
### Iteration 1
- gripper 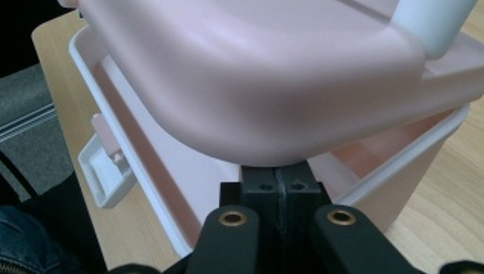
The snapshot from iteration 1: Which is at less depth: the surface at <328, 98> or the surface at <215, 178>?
surface at <328, 98>
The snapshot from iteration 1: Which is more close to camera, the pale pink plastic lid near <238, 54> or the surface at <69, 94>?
pale pink plastic lid near <238, 54>

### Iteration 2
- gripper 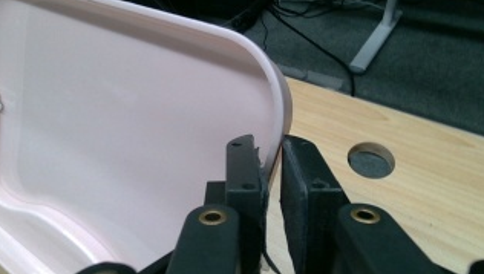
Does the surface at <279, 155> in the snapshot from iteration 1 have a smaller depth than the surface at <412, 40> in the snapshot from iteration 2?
Yes.
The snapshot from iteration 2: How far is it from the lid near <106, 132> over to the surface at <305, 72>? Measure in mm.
1298
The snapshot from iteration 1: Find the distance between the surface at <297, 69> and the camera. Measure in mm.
76
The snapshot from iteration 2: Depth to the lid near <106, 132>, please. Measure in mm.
191
